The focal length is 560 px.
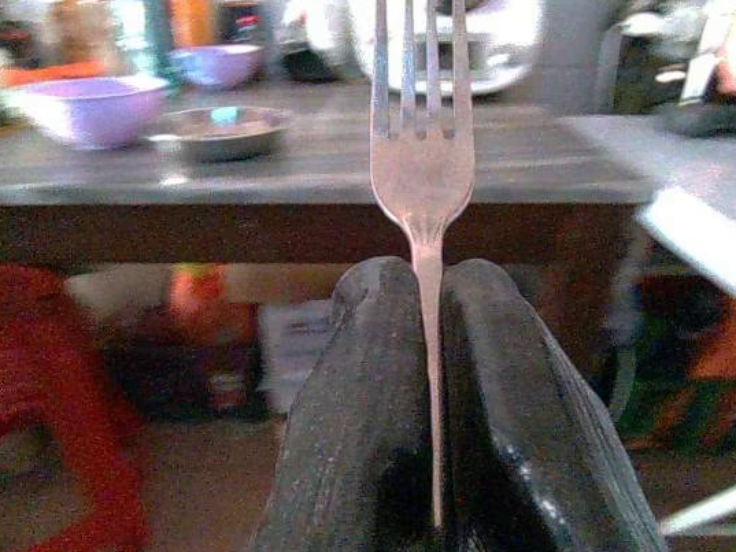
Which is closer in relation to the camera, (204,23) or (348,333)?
(348,333)

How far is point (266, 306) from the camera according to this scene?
3.382 ft

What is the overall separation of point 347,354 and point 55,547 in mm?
972

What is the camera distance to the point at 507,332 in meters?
0.072

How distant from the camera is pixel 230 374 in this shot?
1.143 m

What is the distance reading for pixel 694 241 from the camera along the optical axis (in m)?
0.420

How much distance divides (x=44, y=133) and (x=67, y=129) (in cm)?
10.7

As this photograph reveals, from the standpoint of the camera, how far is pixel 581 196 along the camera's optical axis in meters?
0.471

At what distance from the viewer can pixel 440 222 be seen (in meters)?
0.111

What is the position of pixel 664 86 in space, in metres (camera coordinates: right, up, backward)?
(0.428, 0.273, -0.789)

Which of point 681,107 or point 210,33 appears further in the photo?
point 210,33

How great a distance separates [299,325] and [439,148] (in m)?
0.922

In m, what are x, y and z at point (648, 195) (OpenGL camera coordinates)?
(0.241, 0.069, -0.472)

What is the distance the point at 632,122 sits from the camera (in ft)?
2.302

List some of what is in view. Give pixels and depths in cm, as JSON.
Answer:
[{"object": "metal fork", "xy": [418, 137], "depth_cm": 12.2}]

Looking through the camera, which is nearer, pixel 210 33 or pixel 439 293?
pixel 439 293

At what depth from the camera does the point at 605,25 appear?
0.915 m

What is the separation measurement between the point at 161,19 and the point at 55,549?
0.792 m
